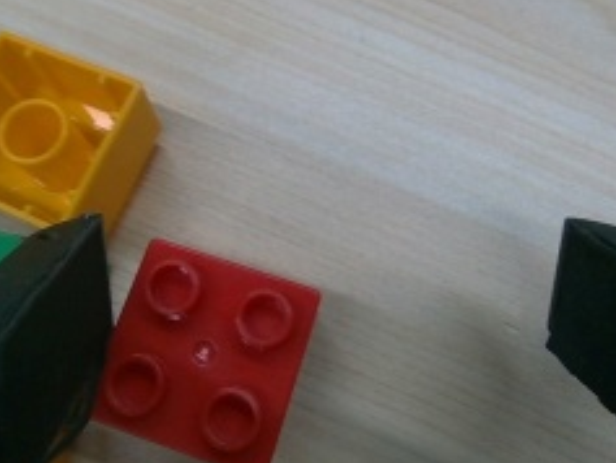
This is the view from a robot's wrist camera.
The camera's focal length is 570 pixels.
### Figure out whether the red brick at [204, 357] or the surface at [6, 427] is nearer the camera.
The surface at [6, 427]

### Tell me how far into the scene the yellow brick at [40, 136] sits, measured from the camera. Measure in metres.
0.106 m

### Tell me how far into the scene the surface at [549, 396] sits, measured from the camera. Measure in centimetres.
11.3 cm

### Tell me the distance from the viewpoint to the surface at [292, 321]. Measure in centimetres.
9.7 cm

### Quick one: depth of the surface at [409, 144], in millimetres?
126 mm

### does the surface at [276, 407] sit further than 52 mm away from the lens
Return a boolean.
True

